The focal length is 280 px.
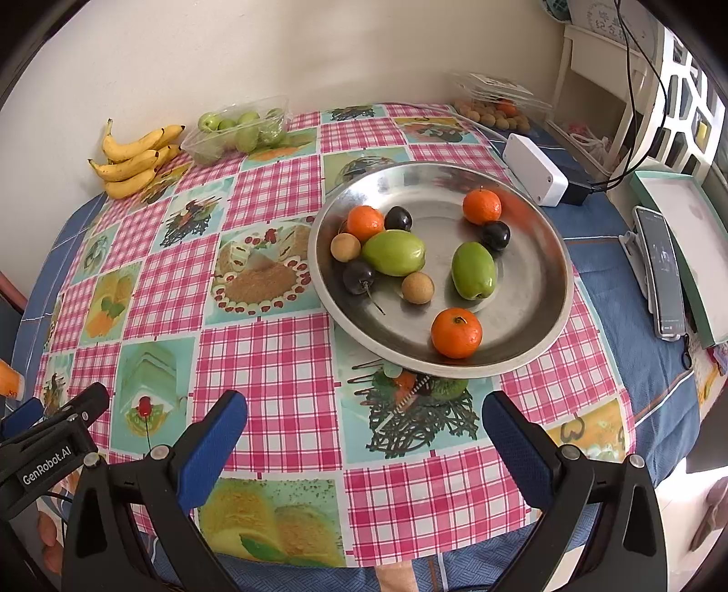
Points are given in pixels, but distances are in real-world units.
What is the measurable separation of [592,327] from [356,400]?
0.234 meters

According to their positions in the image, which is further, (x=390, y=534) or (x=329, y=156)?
(x=329, y=156)

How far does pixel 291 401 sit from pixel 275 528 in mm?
100

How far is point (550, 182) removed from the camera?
0.251 meters

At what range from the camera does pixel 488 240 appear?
0.802ft

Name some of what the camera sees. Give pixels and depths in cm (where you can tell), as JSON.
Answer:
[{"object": "round metal plate", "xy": [542, 282], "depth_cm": 22.1}, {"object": "stand", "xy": [639, 266]}, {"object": "white box", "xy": [536, 170], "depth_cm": 26.9}]

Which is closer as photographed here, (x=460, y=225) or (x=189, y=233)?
(x=460, y=225)

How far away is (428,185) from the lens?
0.284 m

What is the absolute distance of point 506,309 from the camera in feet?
0.725

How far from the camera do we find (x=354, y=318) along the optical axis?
0.676 feet

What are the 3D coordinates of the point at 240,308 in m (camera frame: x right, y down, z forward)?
(-0.112, -0.004, 0.241)

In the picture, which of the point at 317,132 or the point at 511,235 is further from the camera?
the point at 317,132

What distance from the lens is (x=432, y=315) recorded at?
0.224 metres

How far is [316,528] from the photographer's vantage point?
0.148m

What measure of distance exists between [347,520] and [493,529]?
104mm

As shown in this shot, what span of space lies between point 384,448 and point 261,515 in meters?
0.105

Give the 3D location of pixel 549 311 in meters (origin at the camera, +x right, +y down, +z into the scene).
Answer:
(0.156, -0.001, 0.195)

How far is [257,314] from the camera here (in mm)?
236
